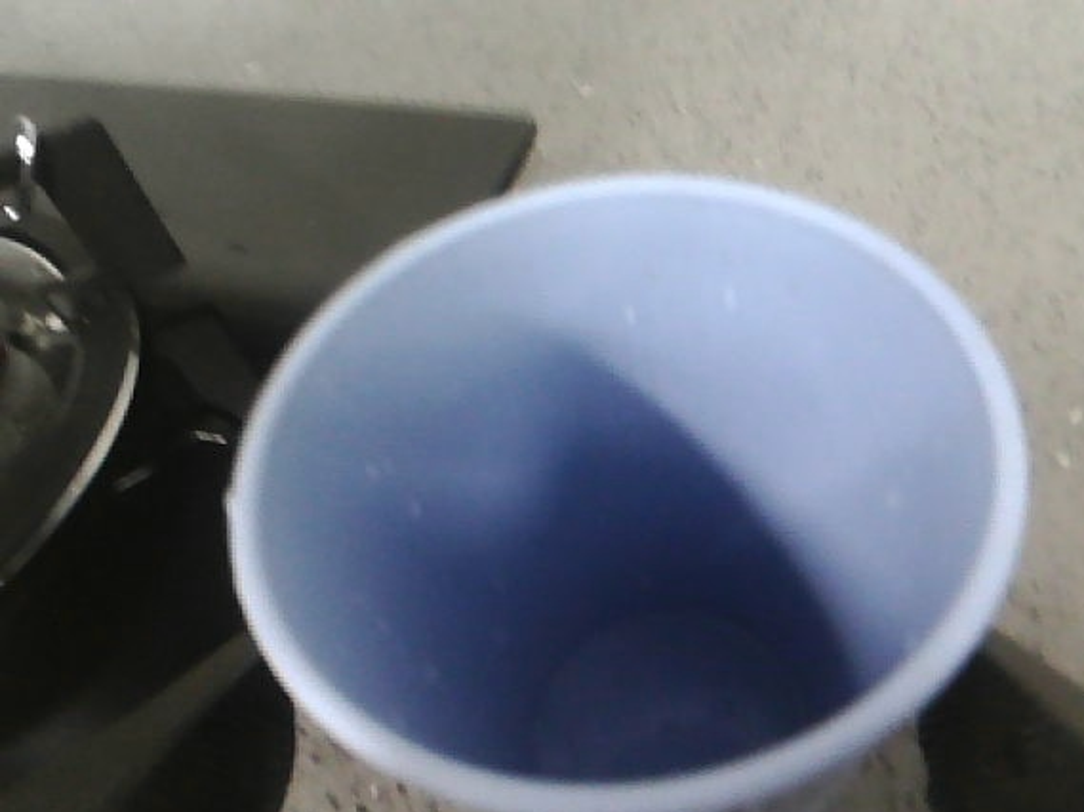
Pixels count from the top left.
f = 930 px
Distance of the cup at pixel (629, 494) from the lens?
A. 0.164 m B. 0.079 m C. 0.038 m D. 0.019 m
A
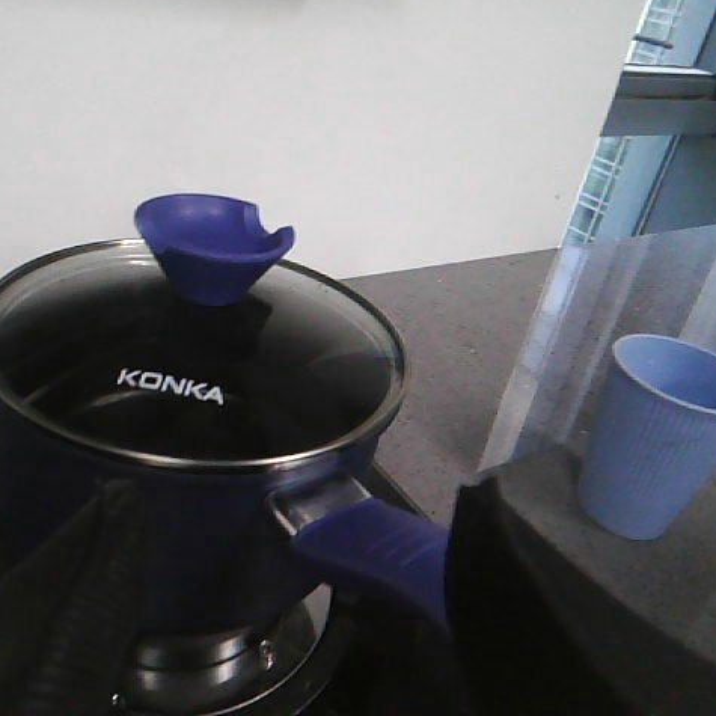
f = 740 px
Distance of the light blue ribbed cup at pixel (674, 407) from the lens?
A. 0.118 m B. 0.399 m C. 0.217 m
B
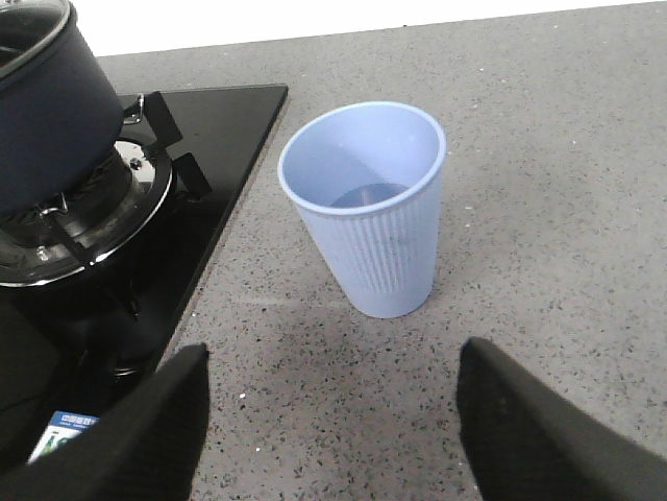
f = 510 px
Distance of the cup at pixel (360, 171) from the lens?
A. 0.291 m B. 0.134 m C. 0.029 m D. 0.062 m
A
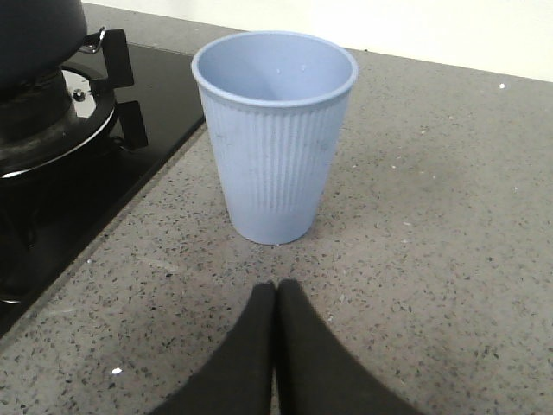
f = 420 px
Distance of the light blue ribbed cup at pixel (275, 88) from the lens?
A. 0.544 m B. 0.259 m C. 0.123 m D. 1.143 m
B
